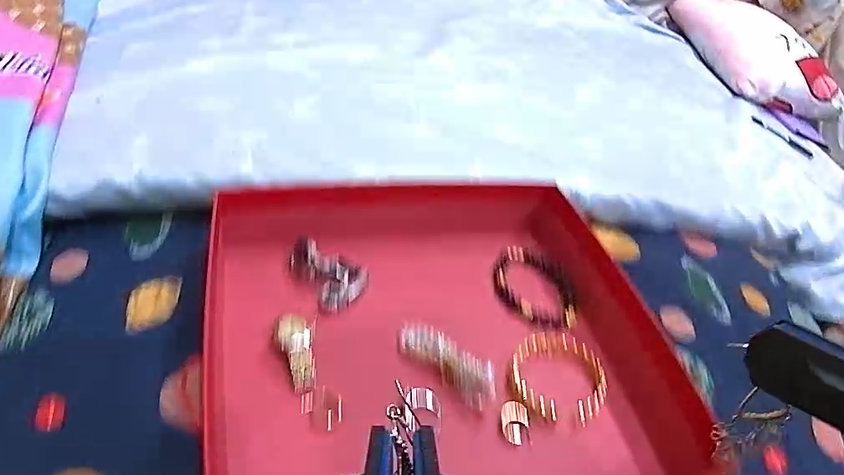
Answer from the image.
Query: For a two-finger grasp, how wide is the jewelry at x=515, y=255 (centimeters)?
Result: Probably around 6.6 cm.
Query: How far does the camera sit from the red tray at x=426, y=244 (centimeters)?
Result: About 36.1 cm.
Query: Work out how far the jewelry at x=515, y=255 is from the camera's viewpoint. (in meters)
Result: The depth is 0.364 m.
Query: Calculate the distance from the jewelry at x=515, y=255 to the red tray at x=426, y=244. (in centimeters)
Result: Just about 6.5 cm.
